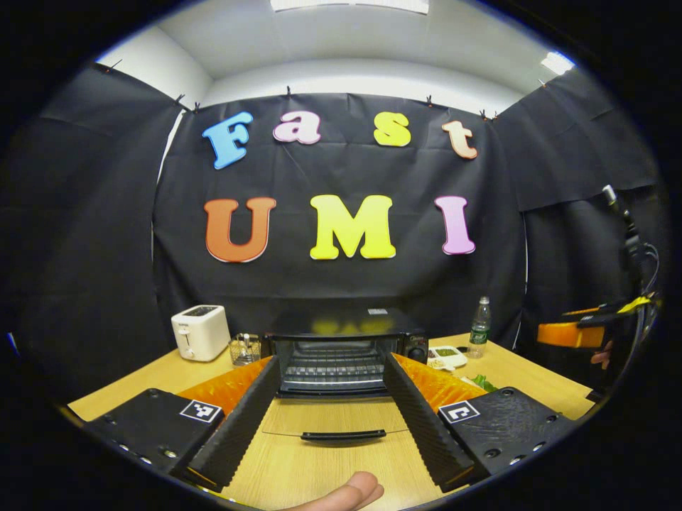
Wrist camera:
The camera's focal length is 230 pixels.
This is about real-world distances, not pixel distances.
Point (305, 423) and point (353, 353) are 0.278 m apart.
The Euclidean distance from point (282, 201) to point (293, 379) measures 0.722 m.
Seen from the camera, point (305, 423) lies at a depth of 0.318 m.
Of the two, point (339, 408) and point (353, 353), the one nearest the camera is point (339, 408).
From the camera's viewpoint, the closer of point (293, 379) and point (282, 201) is point (293, 379).
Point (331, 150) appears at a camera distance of 0.889 m.
